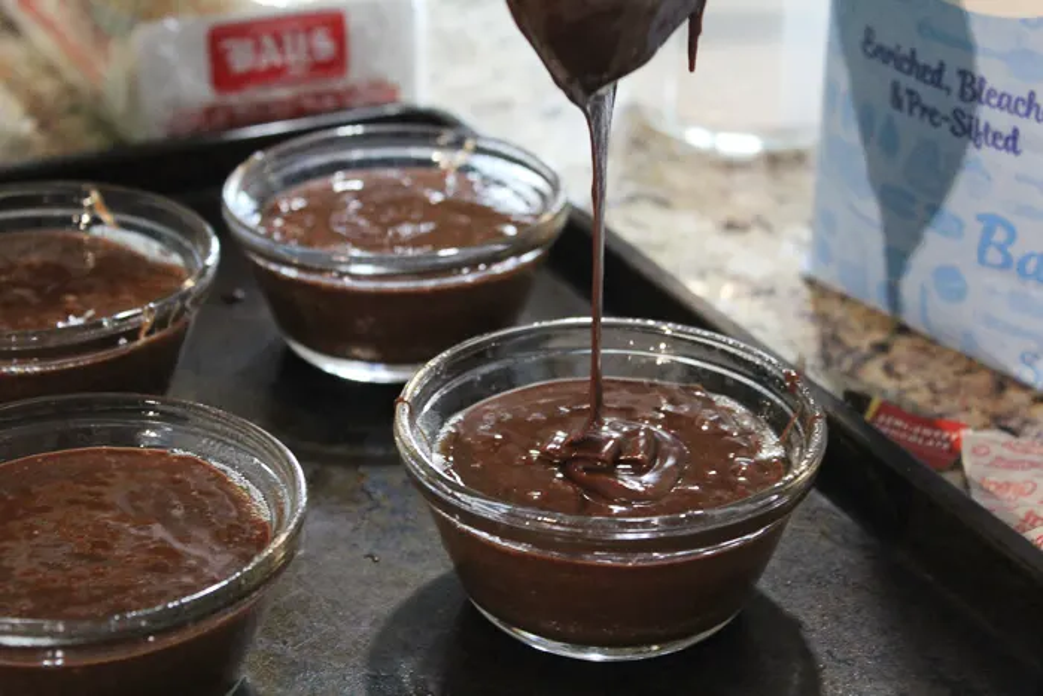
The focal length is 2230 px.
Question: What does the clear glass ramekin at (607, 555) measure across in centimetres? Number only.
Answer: 9.0

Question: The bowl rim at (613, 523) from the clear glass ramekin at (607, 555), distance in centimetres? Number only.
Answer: 0.9

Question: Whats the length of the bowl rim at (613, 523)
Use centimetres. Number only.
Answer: 10.2

